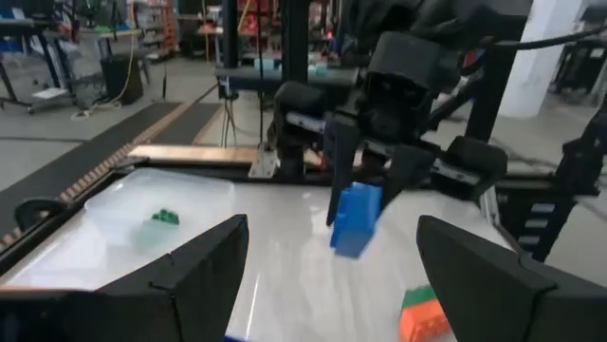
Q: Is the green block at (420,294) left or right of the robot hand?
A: right
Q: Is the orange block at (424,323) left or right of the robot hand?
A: right
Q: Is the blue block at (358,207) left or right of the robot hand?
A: right
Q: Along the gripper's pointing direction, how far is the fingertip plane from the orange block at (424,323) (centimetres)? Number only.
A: 15.5
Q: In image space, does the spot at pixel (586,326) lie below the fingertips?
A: yes
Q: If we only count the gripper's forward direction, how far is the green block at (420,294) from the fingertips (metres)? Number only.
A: 0.188
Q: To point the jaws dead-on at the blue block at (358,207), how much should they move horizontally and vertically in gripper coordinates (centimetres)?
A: 2.2 right; 2.8 down
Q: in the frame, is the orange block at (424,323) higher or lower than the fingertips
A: lower
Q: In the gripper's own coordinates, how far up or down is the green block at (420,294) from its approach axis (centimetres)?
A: 19.6 down
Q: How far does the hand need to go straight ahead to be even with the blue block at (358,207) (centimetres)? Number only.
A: 7.3
